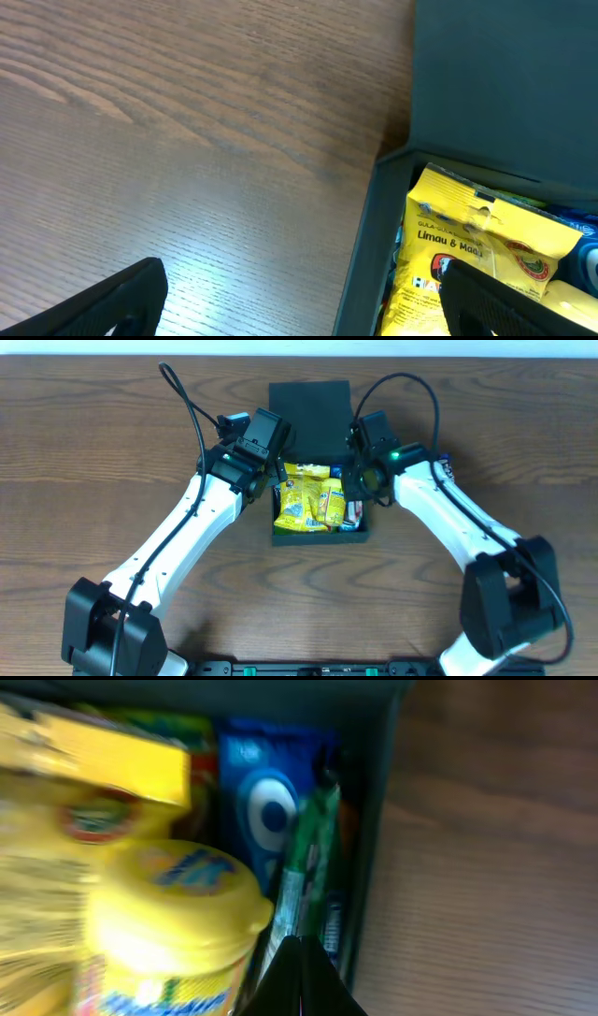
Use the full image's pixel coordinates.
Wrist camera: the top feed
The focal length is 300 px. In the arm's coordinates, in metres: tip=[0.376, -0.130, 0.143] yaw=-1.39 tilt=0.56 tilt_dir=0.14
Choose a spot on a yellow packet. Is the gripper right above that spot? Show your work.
Yellow packet: pixel (476, 244)
Going straight down, the gripper lands at: (295, 229)
Offset right in the picture ≈ 0.110 m
Offset up in the picture ≈ -0.002 m
Picture right, in the arm's axes = (cos(yaw), sin(yaw)) = (cos(-1.39), sin(-1.39)) = (0.180, -0.984)
Picture up, in the arm's axes = (-sin(yaw), cos(yaw)) = (0.984, 0.180)
Move = offset right * picture right + offset up * picture up = 0.110 * (0.180, -0.984) + (-0.002) * (0.984, 0.180) = (0.018, -0.109) m
New position = tip + move = (0.376, -0.130) + (0.018, -0.109) = (0.394, -0.239) m
Length of the move = sqrt(0.018^2 + (-0.109)^2) = 0.110 m
Lined up (within 0.02 m)? 0.110 >= 0.02, so no
